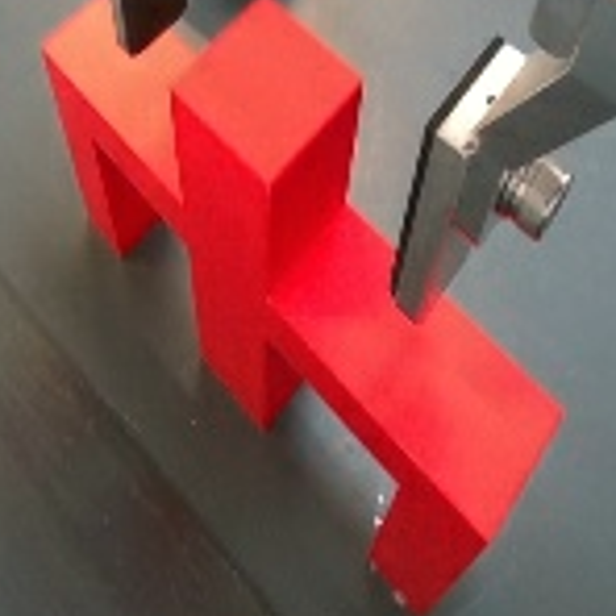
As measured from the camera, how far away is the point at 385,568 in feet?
0.648

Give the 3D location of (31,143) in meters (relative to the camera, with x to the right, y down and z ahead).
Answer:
(-0.113, -0.051, 0.253)

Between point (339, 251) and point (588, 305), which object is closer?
point (339, 251)

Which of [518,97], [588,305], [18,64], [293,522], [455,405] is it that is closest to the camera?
[518,97]

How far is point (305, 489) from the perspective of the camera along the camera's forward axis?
0.692 ft

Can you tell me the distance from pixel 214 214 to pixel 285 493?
0.280 feet

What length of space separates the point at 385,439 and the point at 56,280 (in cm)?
14.0

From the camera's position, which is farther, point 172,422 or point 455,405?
point 172,422

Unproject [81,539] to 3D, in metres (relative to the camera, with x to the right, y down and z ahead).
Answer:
(-0.058, 0.045, 0.164)

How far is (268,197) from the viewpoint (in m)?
0.131

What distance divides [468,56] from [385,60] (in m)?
0.036

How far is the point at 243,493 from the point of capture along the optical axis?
0.685 ft

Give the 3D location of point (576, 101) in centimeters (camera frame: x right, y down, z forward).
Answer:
(3.8, -2.2, 9.6)

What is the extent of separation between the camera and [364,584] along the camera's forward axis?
202mm

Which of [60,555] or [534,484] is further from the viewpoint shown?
[534,484]

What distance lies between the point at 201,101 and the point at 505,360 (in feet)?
0.269

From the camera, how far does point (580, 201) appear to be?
0.261m

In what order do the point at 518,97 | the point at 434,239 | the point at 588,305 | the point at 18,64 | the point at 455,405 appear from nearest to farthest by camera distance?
1. the point at 518,97
2. the point at 434,239
3. the point at 455,405
4. the point at 588,305
5. the point at 18,64

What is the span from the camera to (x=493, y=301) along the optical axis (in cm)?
24.1

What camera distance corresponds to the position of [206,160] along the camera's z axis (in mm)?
141

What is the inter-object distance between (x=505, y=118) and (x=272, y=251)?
5.8cm

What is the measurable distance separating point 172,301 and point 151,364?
20 millimetres

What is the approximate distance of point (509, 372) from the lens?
15.4 cm
